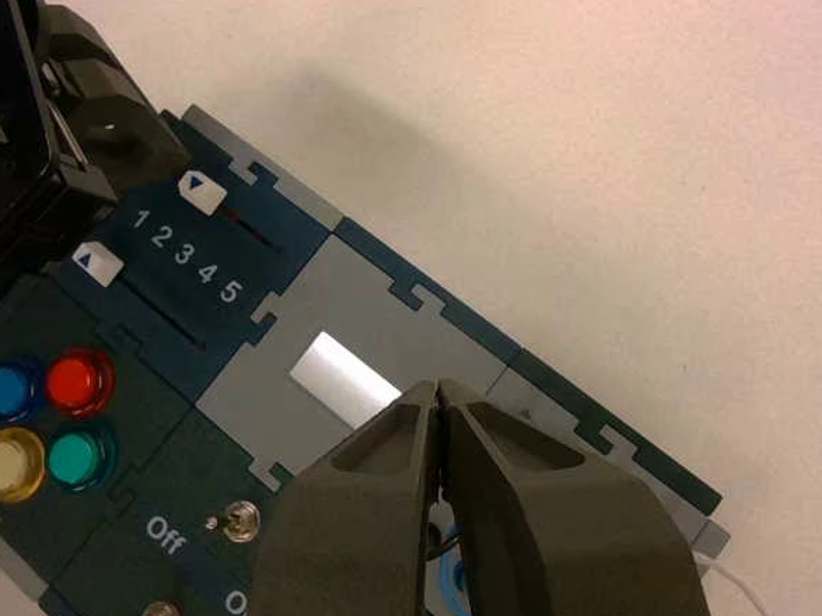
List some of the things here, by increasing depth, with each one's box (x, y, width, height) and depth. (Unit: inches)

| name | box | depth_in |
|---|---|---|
| green push button | [48, 431, 56, 58] | 10.1 |
| red push button | [46, 349, 69, 70] | 10.3 |

